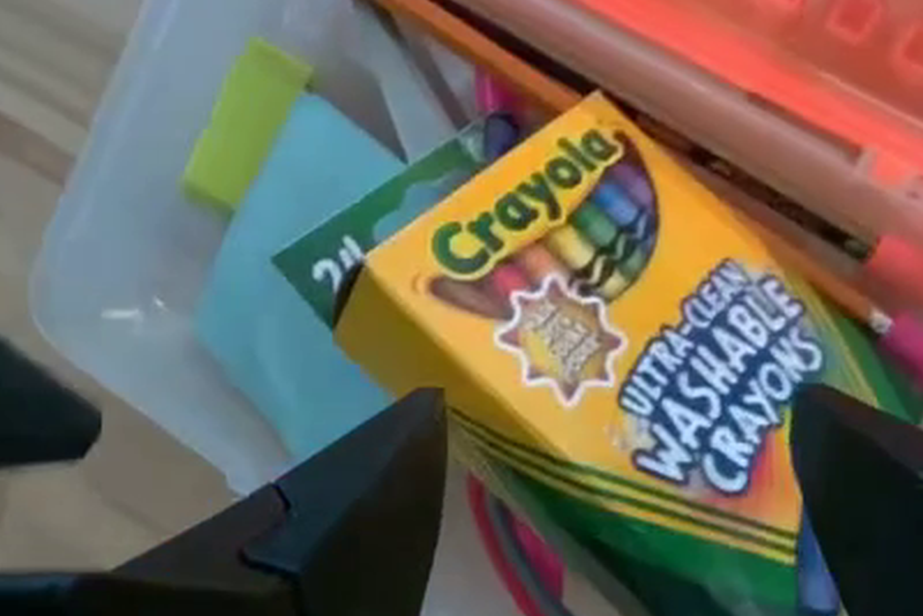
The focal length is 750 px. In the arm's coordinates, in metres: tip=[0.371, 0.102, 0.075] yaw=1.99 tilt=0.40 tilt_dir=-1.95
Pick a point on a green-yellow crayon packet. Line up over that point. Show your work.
Green-yellow crayon packet: pixel (614, 335)
Spot straight below the gripper: (645, 396)
Error right in the image ≈ -0.006 m
Error up in the image ≈ 0.009 m
Image right, in the arm's axes = (cos(yaw), sin(yaw)) = (cos(1.99), sin(1.99)) = (-0.407, 0.913)
Image up, in the arm's axes = (-sin(yaw), cos(yaw)) = (-0.913, -0.407)
Move = error right × image right + error up × image up = -0.006 × (-0.407, 0.913) + 0.009 × (-0.913, -0.407) = (-0.006, -0.009) m
Goal = tip + move = (0.371, 0.102) + (-0.006, -0.009) = (0.365, 0.093) m
Distance to move = √((-0.006)² + (-0.009)²) = 0.011 m
Lined up to begin with (within 0.02 m)? 0.011 < 0.02, so yes
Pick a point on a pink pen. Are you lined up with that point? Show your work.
Pink pen: pixel (914, 342)
Spot straight below the gripper: (645, 396)
Error right in the image ≈ 0.048 m
Error up in the image ≈ 0.005 m
Image right, in the arm's axes = (cos(yaw), sin(yaw)) = (cos(1.99), sin(1.99)) = (-0.407, 0.913)
Image up, in the arm's axes = (-sin(yaw), cos(yaw)) = (-0.913, -0.407)
Move = error right × image right + error up × image up = 0.048 × (-0.407, 0.913) + 0.005 × (-0.913, -0.407) = (-0.024, 0.042) m
Goal = tip + move = (0.371, 0.102) + (-0.024, 0.042) = (0.347, 0.144) m
Distance to move = √((-0.024)² + 0.042²) = 0.048 m
Lined up (within 0.02 m)? 0.048 ≥ 0.02, so no
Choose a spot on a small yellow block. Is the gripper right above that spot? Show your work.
Small yellow block: pixel (248, 121)
Spot straight below the gripper: (645, 396)
Error right in the image ≈ -0.113 m
Error up in the image ≈ 0.055 m
Image right, in the arm's axes = (cos(yaw), sin(yaw)) = (cos(1.99), sin(1.99)) = (-0.407, 0.913)
Image up, in the arm's axes = (-sin(yaw), cos(yaw)) = (-0.913, -0.407)
Move = error right × image right + error up × image up = -0.113 × (-0.407, 0.913) + 0.055 × (-0.913, -0.407) = (-0.004, -0.126) m
Goal = tip + move = (0.371, 0.102) + (-0.004, -0.126) = (0.367, -0.024) m
Distance to move = √((-0.004)² + (-0.126)²) = 0.126 m
Lined up (within 0.02 m)? 0.126 ≥ 0.02, so no
